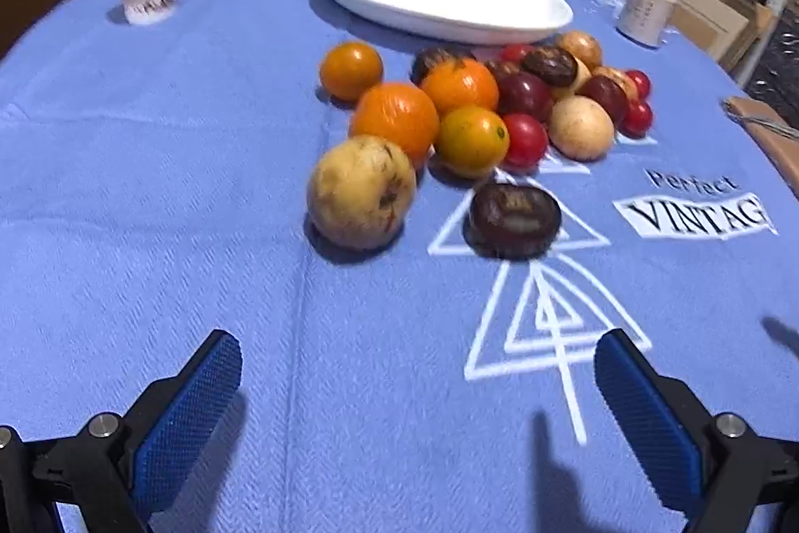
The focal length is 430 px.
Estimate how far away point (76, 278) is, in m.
0.142
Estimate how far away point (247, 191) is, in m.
0.195
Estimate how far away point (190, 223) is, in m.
0.175
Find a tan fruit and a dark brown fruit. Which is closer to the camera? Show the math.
Tan fruit: at (362, 184), depth ≈ 15.9 cm
Dark brown fruit: at (549, 64), depth ≈ 25.9 cm
Compare the depths: 15.9 < 25.9
Closer to the camera: tan fruit
